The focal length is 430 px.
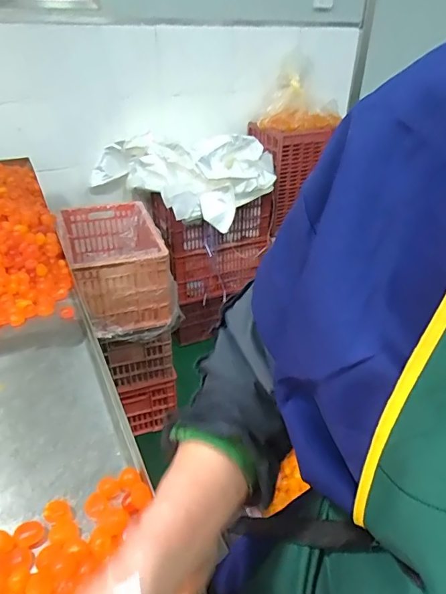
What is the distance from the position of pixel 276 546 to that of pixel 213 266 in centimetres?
152.1

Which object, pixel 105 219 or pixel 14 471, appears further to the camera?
pixel 105 219

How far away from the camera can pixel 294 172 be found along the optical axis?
71.83 inches

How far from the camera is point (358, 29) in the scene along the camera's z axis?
1.806 meters

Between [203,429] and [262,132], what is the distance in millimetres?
1628

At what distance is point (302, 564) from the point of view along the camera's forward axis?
39.2 cm

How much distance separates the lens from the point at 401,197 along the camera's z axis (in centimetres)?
23.0

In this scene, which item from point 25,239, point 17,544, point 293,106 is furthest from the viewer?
point 293,106

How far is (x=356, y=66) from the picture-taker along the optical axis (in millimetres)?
1884

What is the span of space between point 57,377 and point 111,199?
1.307 meters

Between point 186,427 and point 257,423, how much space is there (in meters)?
0.061

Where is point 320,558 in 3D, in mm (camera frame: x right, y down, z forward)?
(88, 237, 387)

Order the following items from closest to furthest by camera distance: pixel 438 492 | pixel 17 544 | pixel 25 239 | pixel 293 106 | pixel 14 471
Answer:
pixel 438 492 < pixel 17 544 < pixel 14 471 < pixel 25 239 < pixel 293 106

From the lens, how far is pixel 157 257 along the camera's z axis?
1.236 meters

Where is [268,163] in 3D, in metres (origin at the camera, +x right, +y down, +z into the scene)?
(0.189, -0.551, 1.766)

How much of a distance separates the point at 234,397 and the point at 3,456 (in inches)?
13.42

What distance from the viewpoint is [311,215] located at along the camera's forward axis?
292 mm

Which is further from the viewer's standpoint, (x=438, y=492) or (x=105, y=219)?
(x=105, y=219)

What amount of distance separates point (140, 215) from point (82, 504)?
3.955ft

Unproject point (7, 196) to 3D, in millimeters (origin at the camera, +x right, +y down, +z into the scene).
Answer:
(-508, -236, 1011)

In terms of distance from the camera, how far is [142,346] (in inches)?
54.89

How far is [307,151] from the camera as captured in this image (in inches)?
69.89
